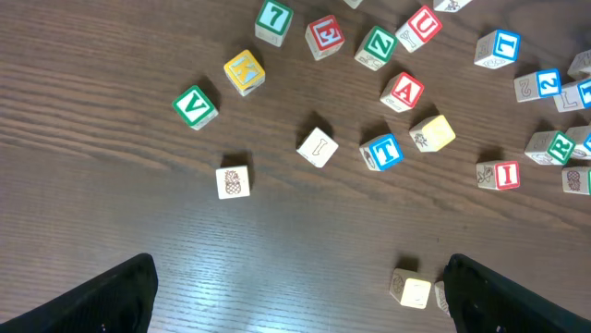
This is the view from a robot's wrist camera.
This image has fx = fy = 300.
Which object has the larger distance to the gripper's fingertips, the yellow-topped cube seen at x=245, y=72 or the yellow block seen at x=438, y=132? yellow block
To get to the pineapple block seen at x=233, y=183, must the yellow block seen at x=438, y=132 move right or left in the picture? left
Which direction on screen, down or up, brings the yellow block seen at x=438, y=132 to the pineapple block seen at x=233, y=183? down
Would a 9.6 cm advance of the gripper leave its fingertips short of the spot where they're even with the pineapple block seen at x=233, y=183? Yes
